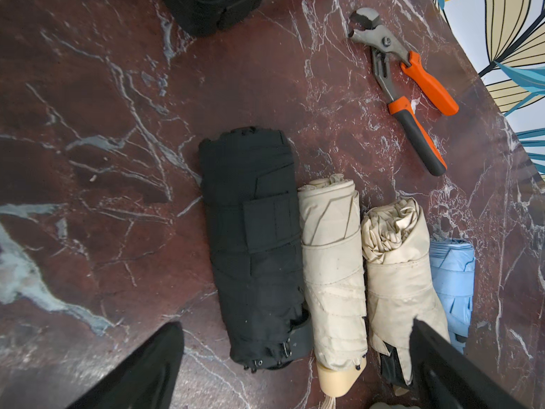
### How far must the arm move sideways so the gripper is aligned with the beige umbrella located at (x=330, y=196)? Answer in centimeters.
right 2.7

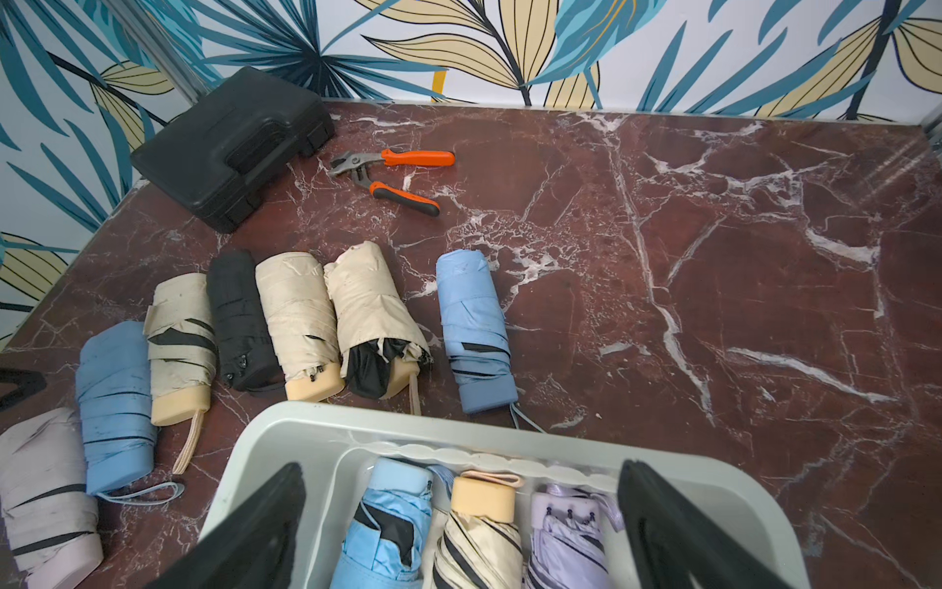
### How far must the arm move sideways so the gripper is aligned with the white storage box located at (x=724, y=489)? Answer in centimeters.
right 12.7

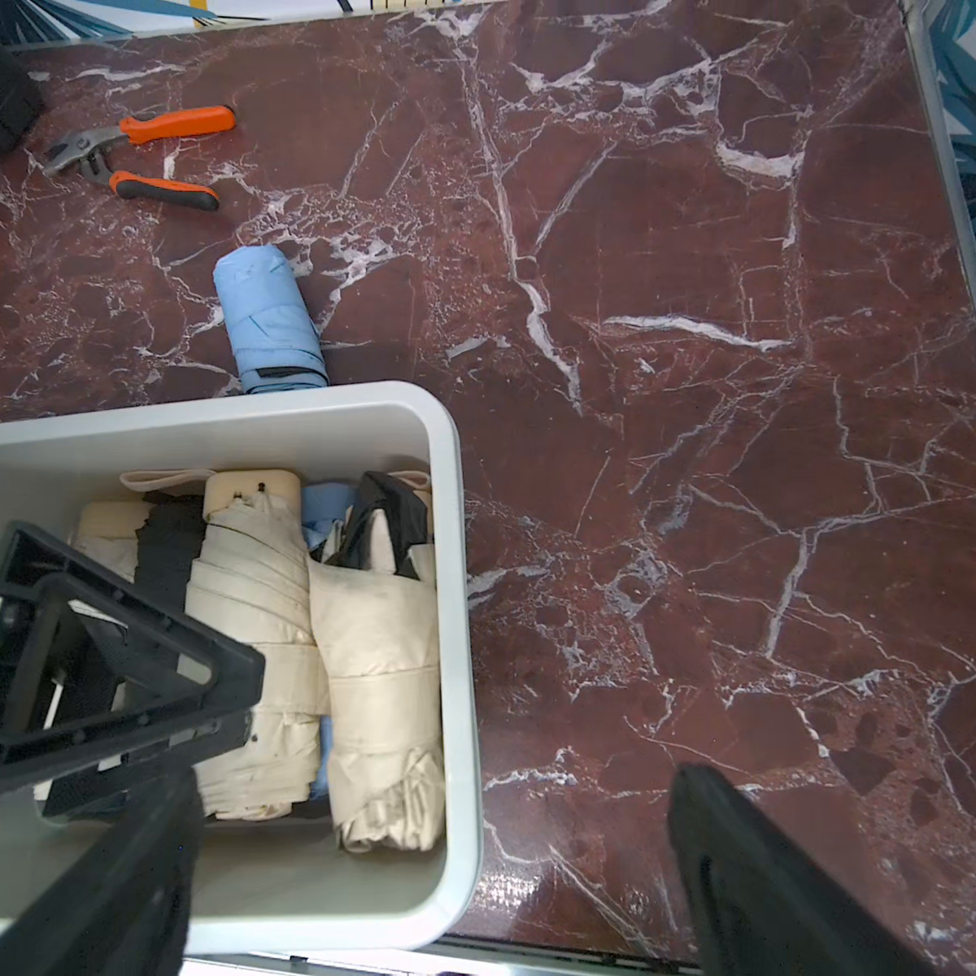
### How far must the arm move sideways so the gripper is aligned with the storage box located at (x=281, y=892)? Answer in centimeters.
left 6.6

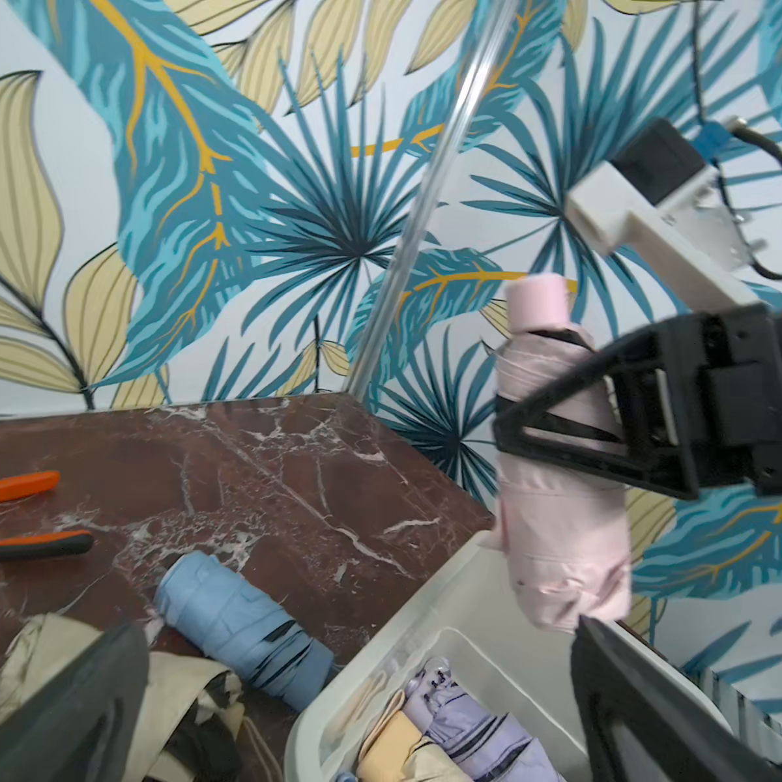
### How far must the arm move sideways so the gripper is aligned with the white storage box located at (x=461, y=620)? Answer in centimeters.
right 10.6

